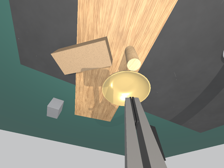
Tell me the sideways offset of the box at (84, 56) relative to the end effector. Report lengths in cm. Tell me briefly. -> 9.7 cm left or so.
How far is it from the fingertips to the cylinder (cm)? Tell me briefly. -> 10.1 cm in a straight line.
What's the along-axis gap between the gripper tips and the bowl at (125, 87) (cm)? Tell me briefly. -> Roughly 18.0 cm ahead of the tips.
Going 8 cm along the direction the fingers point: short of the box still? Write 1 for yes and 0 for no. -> 1
